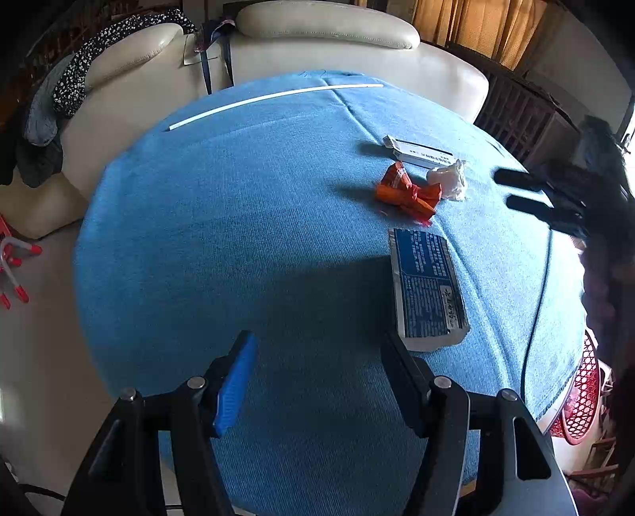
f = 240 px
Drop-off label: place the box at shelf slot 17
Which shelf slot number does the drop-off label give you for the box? Slot 17
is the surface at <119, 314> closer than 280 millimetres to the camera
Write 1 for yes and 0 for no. 1
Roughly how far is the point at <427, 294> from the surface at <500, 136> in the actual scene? About 2179 millimetres
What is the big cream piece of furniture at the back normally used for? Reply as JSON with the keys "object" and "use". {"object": "sofa", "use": "sitting and relaxing"}
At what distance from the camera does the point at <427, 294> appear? About 153 millimetres
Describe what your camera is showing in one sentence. A gripper's dark jaws reach over a round table with a blue cloth that holds a few small boxes, crumpled wrappers and a thin white stick, with a cream sofa behind it.
